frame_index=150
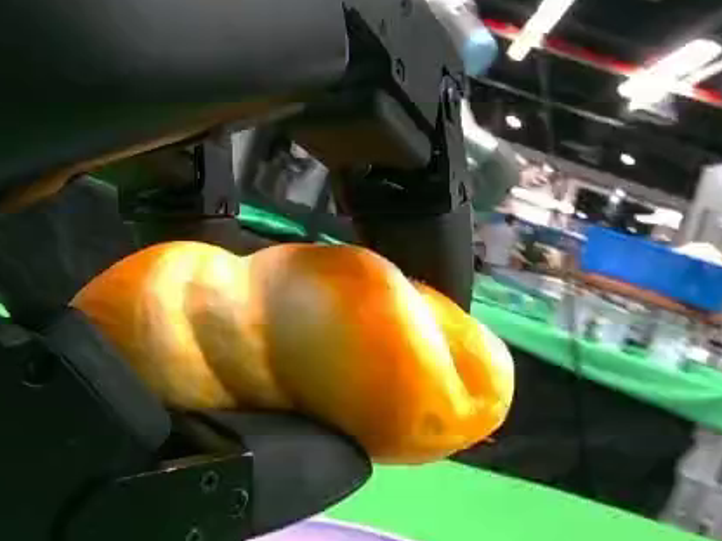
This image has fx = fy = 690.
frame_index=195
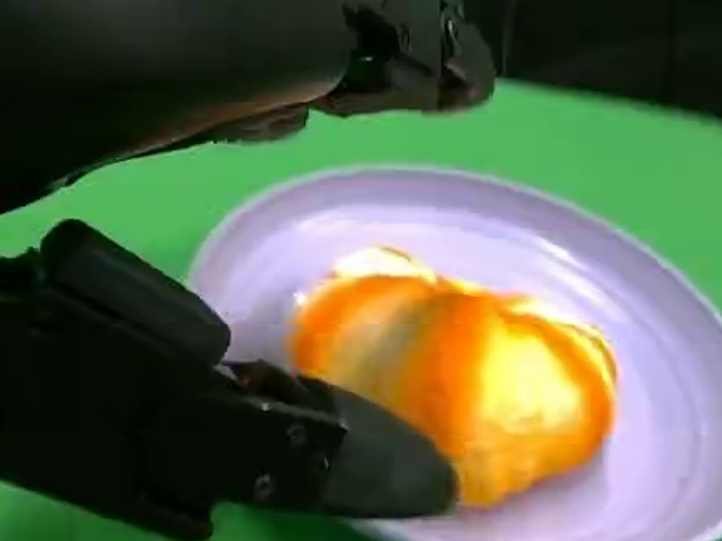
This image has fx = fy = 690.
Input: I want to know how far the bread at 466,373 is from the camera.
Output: Approximately 0.182 m
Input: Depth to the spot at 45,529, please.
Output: Approximately 0.173 m
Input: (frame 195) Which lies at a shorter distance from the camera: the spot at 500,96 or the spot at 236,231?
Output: The spot at 236,231
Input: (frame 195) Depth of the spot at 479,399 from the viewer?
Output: Approximately 0.180 m
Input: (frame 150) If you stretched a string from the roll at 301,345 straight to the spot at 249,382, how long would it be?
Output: Approximately 0.011 m
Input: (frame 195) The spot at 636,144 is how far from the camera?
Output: Approximately 0.464 m
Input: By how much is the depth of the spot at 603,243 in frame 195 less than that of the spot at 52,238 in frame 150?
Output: 0.666 m
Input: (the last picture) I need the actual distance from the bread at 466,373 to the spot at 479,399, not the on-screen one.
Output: Approximately 0.008 m
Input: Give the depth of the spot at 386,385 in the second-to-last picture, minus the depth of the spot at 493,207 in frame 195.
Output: -0.196 m
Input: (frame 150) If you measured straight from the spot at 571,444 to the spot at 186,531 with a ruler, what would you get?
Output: Approximately 0.944 m
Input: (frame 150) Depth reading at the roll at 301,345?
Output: Approximately 0.117 m
